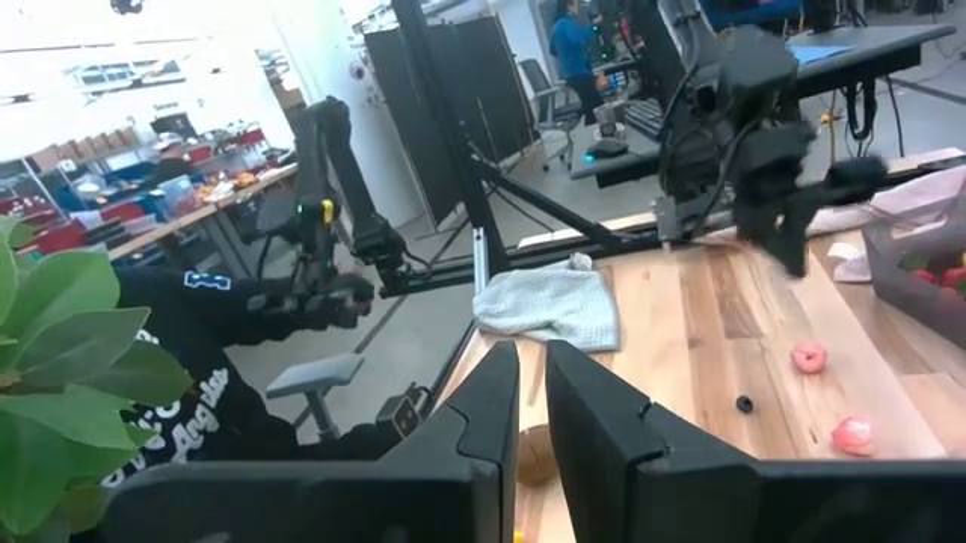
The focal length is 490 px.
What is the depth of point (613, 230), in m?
0.940
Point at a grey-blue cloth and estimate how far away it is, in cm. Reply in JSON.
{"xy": [545, 303], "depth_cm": 76.5}
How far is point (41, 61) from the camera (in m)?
3.703
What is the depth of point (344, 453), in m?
0.658
